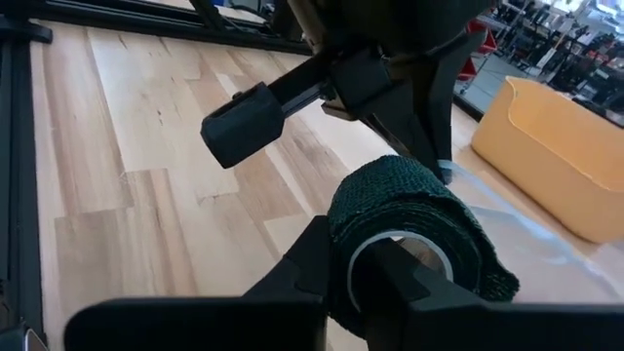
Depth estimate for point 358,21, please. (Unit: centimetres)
12.3 cm

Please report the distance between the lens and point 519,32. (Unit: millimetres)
4178 mm

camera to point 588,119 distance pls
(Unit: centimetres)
52.6 cm

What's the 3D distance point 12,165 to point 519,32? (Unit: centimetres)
531.2 cm

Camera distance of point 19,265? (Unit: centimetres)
17.3 cm

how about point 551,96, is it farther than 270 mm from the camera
yep

